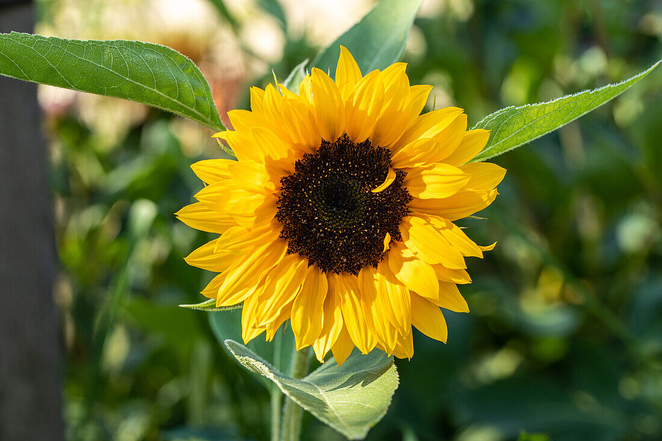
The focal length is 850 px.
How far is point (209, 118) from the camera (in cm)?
35.5
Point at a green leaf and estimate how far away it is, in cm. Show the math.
Location: (335, 388)
Endpoints: (225, 343), (389, 400)
Apparent size = √((389 - 225)² + (400 - 343)²) = 174 px
True size ≈ 6.5 cm
Depth = focal length · true size / apparent size = 850 · 6.5 / 174 = 31.8 cm
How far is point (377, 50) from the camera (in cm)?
38.5
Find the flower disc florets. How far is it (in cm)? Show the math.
Location: (342, 205)
Endpoints: (312, 263), (371, 145)
Apparent size = √((371 - 312)² + (263 - 145)²) = 132 px
True size ≈ 5.6 cm
Depth = focal length · true size / apparent size = 850 · 5.6 / 132 = 36.1 cm
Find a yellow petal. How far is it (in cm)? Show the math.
Location: (455, 204)
Endpoints: (410, 209), (496, 197)
Apparent size = √((496 - 410)² + (209 - 197)²) = 87 px
True size ≈ 3.4 cm
Depth = focal length · true size / apparent size = 850 · 3.4 / 87 = 33.2 cm
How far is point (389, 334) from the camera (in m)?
0.332
